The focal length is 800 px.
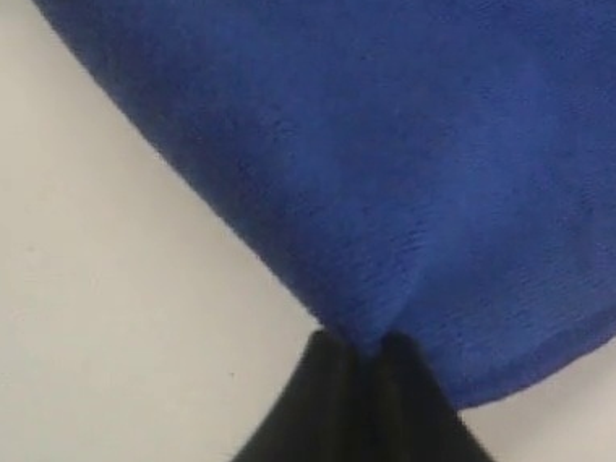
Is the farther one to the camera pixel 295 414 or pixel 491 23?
pixel 491 23

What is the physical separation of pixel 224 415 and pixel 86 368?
0.115 feet

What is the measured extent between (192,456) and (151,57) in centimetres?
9.7

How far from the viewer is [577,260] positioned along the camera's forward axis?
19.1 cm

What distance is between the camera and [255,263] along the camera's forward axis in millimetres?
206

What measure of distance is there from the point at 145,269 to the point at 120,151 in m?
0.030

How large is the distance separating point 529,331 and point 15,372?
11.9 cm

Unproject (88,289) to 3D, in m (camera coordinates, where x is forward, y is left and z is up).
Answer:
(0.198, 0.052, -0.014)

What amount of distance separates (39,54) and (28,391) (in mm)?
80

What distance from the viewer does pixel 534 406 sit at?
220 millimetres

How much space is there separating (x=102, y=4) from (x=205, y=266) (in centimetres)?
7.0

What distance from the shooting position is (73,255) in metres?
0.197

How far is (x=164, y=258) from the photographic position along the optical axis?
20.1cm

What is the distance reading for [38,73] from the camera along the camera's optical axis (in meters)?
0.197

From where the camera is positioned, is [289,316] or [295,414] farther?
[289,316]

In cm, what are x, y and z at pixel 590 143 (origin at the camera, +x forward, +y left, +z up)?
(20.1, -7.3, 2.2)

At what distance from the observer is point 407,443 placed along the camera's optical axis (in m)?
0.086

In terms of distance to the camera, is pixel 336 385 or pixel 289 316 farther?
pixel 289 316

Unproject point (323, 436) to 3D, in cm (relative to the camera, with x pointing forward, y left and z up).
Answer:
(8.8, -0.2, -2.2)

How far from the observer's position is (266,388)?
20.5 cm

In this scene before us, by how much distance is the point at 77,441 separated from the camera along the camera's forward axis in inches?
7.71
